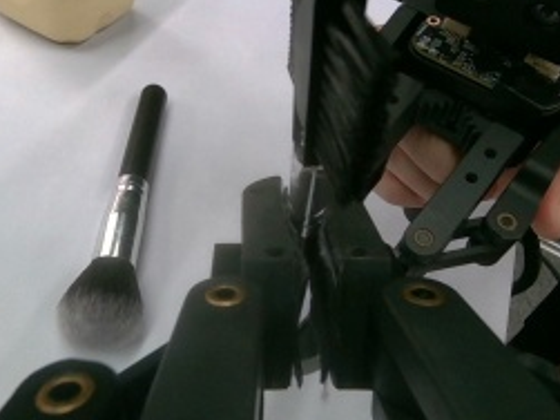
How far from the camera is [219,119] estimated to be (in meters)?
0.309

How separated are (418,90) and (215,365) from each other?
12.2 cm

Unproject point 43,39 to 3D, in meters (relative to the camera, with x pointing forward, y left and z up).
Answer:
(0.305, 0.157, 0.113)

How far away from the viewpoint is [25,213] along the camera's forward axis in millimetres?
232

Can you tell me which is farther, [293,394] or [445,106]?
[293,394]

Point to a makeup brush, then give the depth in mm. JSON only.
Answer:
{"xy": [123, 199], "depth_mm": 234}

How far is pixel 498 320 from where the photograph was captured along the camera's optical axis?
28.3cm

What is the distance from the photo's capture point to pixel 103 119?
0.281 metres

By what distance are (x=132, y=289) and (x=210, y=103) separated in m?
0.152

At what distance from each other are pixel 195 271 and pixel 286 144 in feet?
0.370

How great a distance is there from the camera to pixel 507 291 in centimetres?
29.7

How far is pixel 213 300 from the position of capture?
0.071m

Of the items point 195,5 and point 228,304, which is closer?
point 228,304

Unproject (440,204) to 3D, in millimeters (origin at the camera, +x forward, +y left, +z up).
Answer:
(132, -43, 2)

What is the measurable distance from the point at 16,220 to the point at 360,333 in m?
0.206

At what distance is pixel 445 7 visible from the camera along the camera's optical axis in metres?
0.152

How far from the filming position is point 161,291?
0.231 m

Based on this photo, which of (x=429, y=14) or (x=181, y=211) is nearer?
(x=429, y=14)
